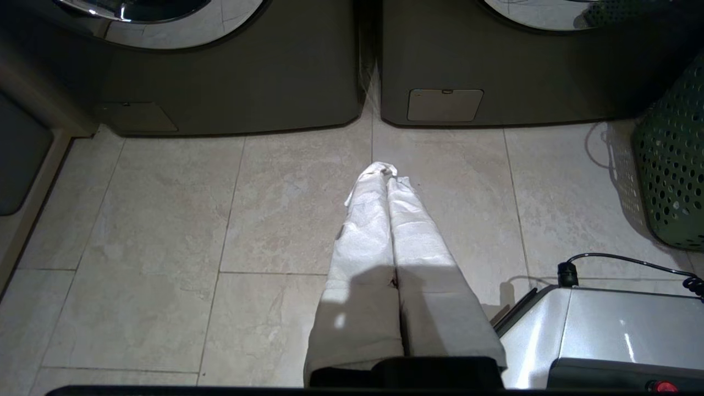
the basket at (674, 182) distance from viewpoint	719 millimetres
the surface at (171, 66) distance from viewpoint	743 millimetres
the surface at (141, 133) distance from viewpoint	973 millimetres
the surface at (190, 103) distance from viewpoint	847 millimetres
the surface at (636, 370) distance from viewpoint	445 millimetres
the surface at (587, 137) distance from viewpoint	913 millimetres
